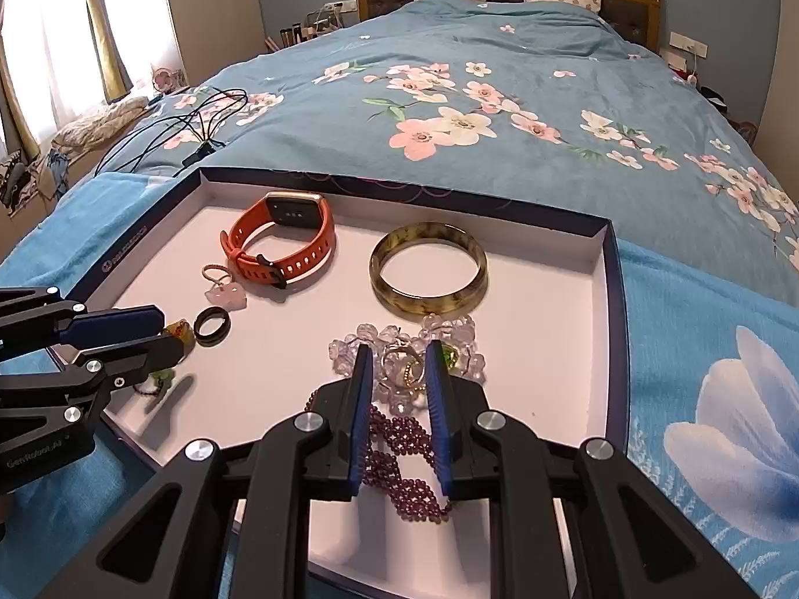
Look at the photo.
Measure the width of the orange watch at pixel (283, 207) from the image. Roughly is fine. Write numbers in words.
Sixty-six millimetres
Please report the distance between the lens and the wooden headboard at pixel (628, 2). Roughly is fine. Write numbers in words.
One thousand one hundred fifty-nine millimetres
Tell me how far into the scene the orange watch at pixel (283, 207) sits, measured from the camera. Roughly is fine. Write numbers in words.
Two hundred sixteen millimetres
